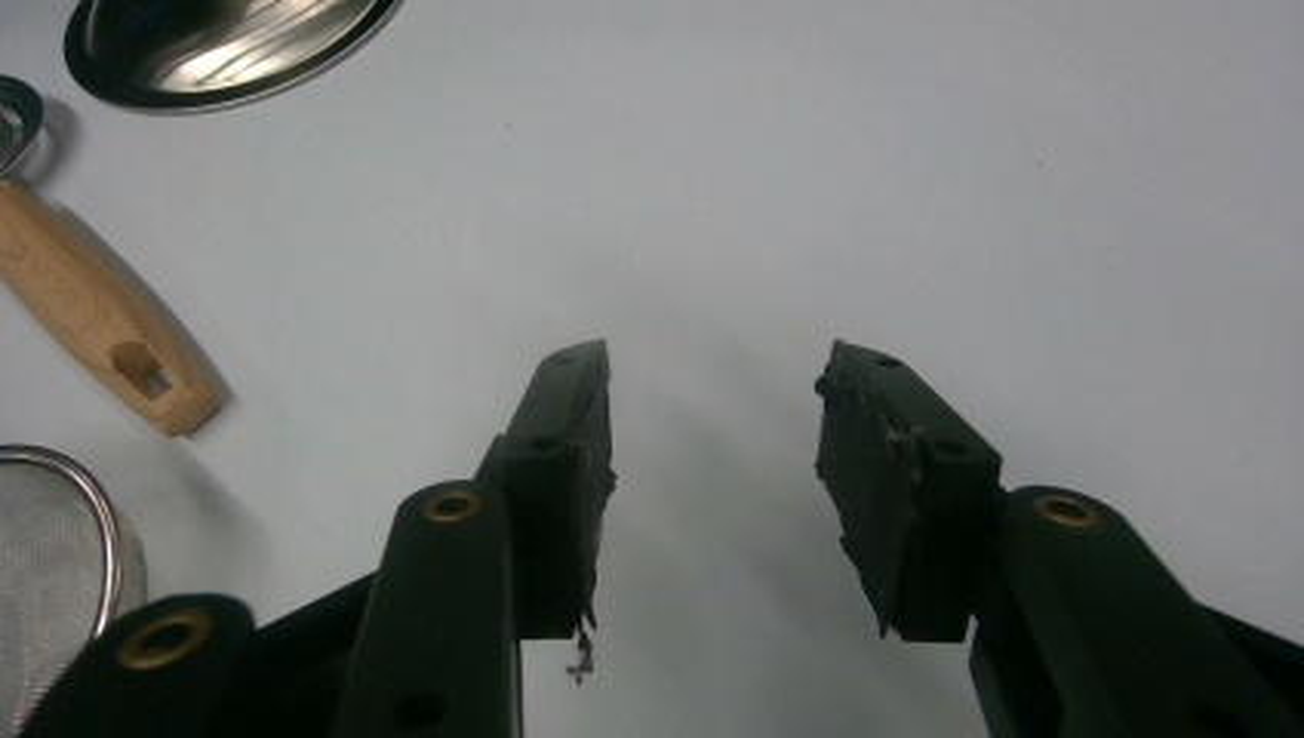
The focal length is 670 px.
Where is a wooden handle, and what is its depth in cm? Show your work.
Pixel: (90, 318)
Opposite edges: (62, 343), (131, 274)
Size in pixels = sqrt((131 - 62)^2 + (343 - 274)^2) = 98 px
Real size ≈ 2.9 cm
Depth = focal length * real size / size in pixels = 670 * 2.9 / 98 = 19.8 cm
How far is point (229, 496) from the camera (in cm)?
17.5
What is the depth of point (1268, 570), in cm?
14.7
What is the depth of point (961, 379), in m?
0.17
